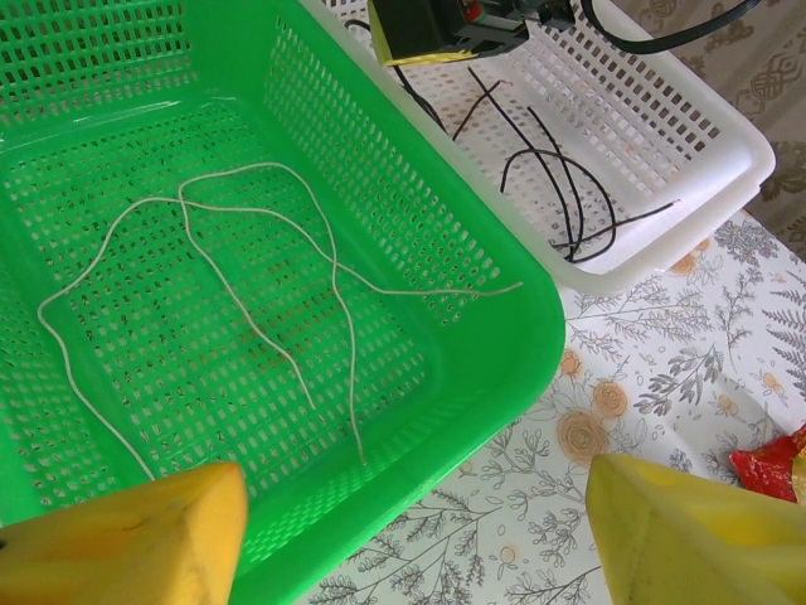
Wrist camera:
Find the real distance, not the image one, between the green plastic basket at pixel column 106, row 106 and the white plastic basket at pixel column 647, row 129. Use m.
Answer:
0.441
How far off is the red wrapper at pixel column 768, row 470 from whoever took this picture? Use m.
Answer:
0.342
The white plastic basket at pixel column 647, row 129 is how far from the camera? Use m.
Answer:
0.432
